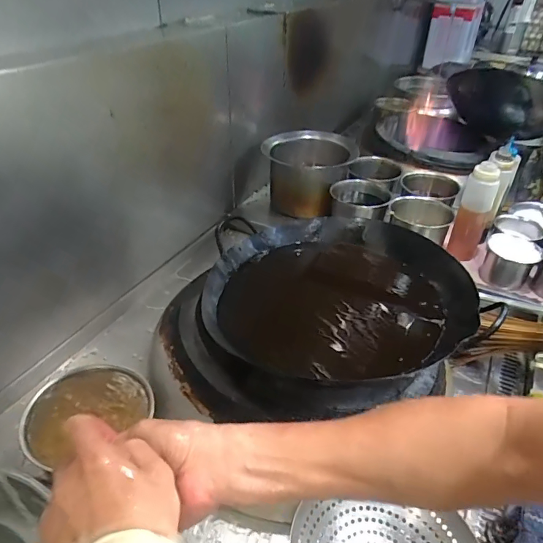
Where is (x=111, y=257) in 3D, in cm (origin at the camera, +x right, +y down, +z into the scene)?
(-37.5, -3.2, 103.4)

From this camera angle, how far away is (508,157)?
102.9 centimetres

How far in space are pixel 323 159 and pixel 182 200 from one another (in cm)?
43.2

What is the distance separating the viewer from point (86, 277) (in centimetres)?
89.4

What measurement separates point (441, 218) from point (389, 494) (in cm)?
95.5

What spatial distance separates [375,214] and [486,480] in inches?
32.49

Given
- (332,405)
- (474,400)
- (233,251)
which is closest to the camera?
(474,400)

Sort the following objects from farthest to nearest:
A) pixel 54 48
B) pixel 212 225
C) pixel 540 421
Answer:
pixel 212 225 > pixel 54 48 > pixel 540 421

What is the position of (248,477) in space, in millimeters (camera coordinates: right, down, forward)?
(-19, 169, 345)

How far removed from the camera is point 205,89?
40.87 inches

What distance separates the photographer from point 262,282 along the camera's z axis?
0.906 metres

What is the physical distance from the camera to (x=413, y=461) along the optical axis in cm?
32.2

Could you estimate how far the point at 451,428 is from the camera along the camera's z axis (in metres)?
0.324

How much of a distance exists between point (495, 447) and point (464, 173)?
1291 mm

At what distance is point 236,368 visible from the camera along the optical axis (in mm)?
598

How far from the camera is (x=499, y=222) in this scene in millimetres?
1098

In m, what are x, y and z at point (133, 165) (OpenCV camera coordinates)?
(-0.333, -0.254, 1.076)

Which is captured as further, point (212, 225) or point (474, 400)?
point (212, 225)

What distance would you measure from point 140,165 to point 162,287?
12.01 inches

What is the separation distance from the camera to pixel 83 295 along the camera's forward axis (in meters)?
0.883

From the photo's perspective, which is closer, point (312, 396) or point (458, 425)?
point (458, 425)

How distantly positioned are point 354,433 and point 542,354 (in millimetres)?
617

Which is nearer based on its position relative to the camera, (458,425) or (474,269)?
(458,425)
